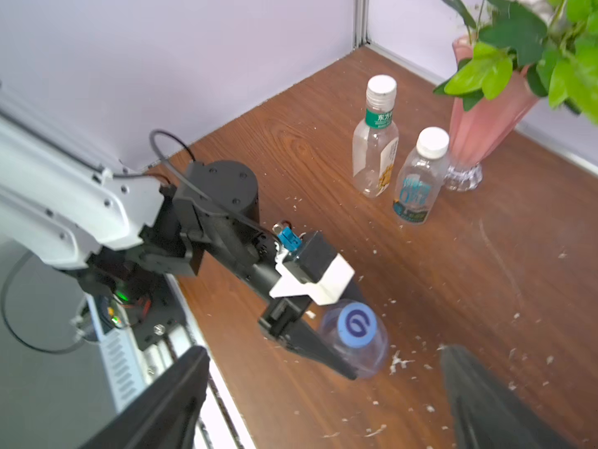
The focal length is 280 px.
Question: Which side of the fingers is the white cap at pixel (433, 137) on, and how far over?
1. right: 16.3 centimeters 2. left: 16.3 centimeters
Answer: 1

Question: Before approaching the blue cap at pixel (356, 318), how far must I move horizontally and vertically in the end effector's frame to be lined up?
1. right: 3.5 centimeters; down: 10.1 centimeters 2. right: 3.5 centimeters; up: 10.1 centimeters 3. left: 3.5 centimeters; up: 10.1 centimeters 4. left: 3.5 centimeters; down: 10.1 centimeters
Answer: 1

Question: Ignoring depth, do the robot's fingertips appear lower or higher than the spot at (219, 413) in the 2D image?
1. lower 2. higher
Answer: 2

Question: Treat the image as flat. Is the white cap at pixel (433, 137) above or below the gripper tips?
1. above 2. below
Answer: 1

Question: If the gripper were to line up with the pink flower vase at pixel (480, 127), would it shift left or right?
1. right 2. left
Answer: 1

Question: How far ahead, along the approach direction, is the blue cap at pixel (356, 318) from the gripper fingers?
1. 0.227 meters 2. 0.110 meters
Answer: 2

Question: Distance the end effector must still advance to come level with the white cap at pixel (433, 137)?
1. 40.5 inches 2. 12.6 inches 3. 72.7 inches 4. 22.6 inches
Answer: 2

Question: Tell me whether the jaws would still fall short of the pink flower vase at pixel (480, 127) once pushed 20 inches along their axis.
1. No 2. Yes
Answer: 1

